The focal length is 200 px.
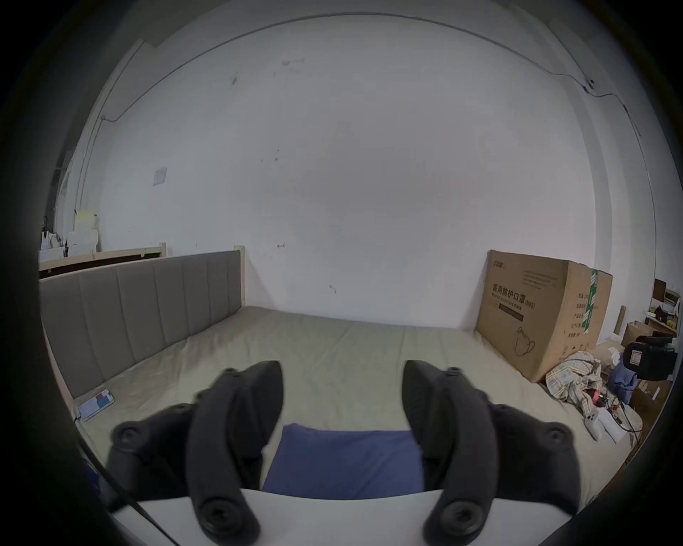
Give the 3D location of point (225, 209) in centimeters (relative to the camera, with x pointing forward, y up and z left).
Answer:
(117.8, 43.6, 79.0)

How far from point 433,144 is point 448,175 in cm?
20.6

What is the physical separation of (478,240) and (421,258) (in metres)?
0.391

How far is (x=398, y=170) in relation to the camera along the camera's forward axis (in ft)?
3.336

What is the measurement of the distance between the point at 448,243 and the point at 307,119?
1156 millimetres

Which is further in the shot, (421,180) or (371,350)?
(421,180)

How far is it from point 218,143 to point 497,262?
2027 millimetres

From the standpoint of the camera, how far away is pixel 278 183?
1114mm

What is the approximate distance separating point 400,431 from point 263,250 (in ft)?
3.785

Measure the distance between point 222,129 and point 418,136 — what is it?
1.398 metres

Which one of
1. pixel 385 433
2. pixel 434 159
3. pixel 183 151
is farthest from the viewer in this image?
pixel 183 151

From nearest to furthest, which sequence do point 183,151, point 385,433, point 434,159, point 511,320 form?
point 385,433 → point 511,320 → point 434,159 → point 183,151

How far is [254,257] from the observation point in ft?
3.942

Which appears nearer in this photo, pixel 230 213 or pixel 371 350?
pixel 371 350

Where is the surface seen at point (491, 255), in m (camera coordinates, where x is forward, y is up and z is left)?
(0.994, 0.112, -0.896)

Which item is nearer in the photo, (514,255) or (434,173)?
(514,255)

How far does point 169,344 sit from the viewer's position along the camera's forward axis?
0.605 meters

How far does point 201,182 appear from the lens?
117.1 centimetres

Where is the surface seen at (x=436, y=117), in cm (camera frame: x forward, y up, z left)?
(92.1, 97.6, -59.1)

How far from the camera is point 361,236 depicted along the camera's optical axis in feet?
3.622

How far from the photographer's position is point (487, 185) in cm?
94.8

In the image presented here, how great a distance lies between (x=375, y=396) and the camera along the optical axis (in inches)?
21.10

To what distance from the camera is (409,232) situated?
106.6 centimetres
